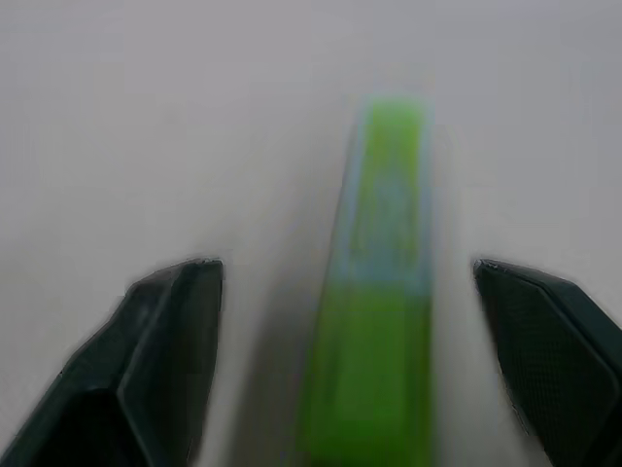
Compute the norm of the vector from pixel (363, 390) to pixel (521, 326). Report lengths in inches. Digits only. 1.3
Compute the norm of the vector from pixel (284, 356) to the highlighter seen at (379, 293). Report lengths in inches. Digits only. 1.0
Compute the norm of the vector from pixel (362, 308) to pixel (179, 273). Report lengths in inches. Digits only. 1.6
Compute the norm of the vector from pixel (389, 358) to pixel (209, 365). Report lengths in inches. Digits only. 1.5
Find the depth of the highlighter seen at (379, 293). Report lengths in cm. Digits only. 8.8
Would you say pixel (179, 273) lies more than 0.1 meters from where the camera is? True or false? false
